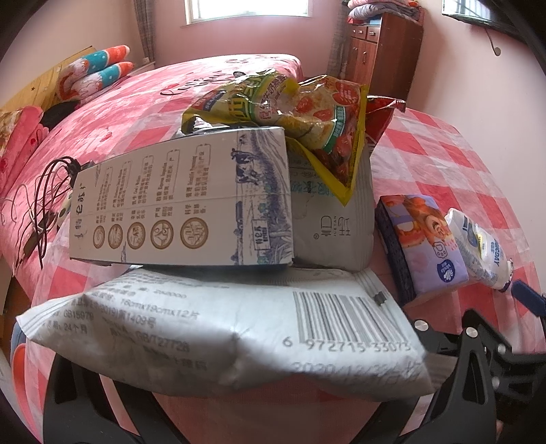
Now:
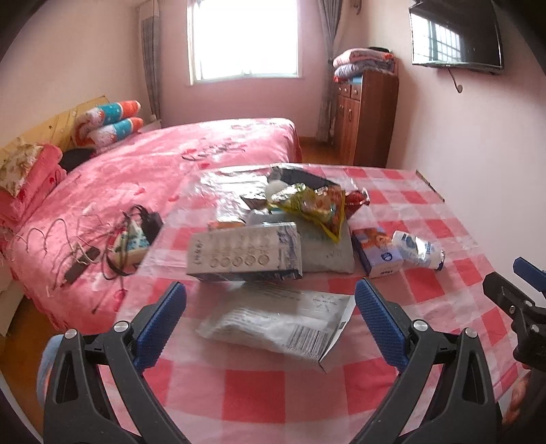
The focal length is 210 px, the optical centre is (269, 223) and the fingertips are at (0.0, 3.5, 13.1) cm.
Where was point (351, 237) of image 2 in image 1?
[378, 205]
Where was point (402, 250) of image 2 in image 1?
[464, 251]
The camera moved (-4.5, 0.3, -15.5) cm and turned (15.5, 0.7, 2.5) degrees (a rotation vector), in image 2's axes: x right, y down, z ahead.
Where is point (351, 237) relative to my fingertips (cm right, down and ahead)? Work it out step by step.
Same point in image 1: (378, 205)
Lens distortion: large, but it has little effect on this depth
Corrected for the turn = (378, 205) rotated by (-15.5, -0.7, -2.5) degrees = (376, 257)
Shift in x = 376 − 351 = 25 px
Pixels from centre = 376 − 269 = 107 px
Depth = (focal length × move right − pixels from centre × move ahead) ÷ shift = (210 × (-4.5) − 107 × (-15.5)) ÷ 25 = (-945 − (-1658.5)) ÷ 25 = 713.5 ÷ 25 = 28.5 cm
Right of the camera ≈ 11.9 cm
Down from the camera ≈ 2.1 cm
From the fingertips = (right, down, depth) − fingertips = (11.9, 2.1, 28.5) − (0.0, 3.5, 13.1) = (11.9, -1.4, 15.4) cm
Is that point where the fingertips would close? no
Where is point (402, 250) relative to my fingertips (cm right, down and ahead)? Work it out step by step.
Same point in image 1: (464, 251)
Lens distortion: too large to triangulate
Depth by eye ≈ 25.3 cm
Right of the camera ≈ 18.8 cm
Down from the camera ≈ 3.8 cm
From the fingertips = (right, down, depth) − fingertips = (18.8, 3.8, 25.3) − (0.0, 3.5, 13.1) = (18.8, 0.3, 12.2) cm
Is that point where the fingertips would close? no
